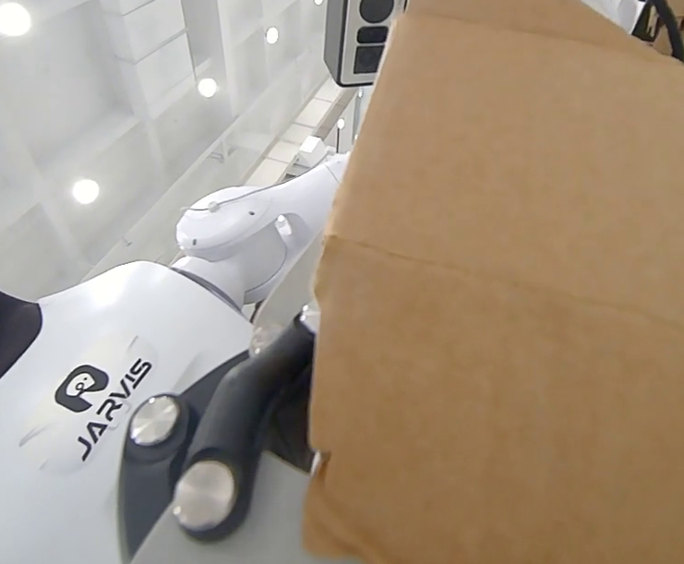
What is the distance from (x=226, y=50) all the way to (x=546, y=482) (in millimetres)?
6029

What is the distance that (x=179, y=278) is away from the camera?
450mm

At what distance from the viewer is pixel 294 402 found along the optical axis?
8.0 centimetres

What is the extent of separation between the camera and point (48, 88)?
4.024 metres

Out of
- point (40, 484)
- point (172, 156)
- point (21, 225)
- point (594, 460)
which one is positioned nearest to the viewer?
point (594, 460)

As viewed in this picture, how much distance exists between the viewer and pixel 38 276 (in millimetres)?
4553

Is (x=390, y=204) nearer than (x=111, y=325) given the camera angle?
Yes

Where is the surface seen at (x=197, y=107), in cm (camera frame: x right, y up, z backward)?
(-186.8, 216.7, -534.0)

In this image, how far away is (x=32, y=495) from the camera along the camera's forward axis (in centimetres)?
31.9

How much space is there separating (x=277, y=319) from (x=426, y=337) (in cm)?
3.9

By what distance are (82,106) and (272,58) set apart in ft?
8.931

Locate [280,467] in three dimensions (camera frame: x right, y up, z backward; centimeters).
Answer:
(-0.9, -2.6, -7.0)

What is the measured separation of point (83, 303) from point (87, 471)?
0.158 meters

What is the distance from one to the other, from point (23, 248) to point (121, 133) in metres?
1.427

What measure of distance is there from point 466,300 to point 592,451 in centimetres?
2.5

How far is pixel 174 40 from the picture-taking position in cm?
466.6

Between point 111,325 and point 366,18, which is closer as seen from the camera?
point 366,18

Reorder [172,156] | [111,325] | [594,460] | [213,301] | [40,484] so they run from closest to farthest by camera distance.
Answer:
[594,460] → [40,484] → [111,325] → [213,301] → [172,156]

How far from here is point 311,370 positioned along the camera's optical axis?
8.4 centimetres

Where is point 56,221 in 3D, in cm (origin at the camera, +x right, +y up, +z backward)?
(-280.5, 60.3, -444.5)

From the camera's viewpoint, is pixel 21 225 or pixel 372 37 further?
pixel 21 225

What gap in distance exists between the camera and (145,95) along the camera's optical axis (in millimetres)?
4634

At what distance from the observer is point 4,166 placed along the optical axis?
3990 millimetres
